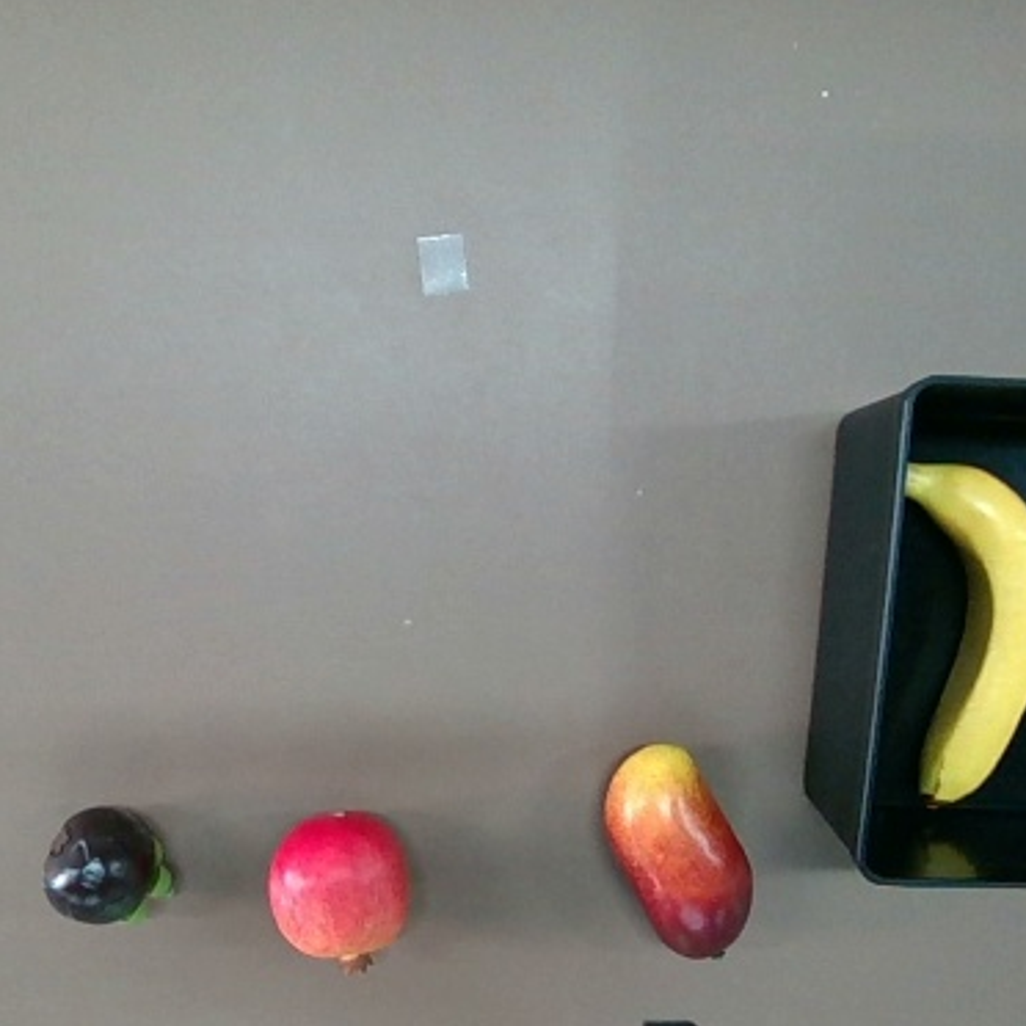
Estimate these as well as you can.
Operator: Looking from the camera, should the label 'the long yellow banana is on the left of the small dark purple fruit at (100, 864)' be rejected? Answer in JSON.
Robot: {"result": "yes"}
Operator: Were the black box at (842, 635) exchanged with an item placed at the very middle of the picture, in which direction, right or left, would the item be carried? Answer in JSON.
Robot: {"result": "right"}
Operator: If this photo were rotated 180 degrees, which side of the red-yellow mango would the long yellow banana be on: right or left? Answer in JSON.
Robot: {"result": "left"}
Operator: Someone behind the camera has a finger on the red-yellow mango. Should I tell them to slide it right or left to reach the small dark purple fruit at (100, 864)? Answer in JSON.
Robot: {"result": "left"}
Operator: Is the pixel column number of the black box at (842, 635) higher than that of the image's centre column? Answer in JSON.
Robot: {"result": "yes"}
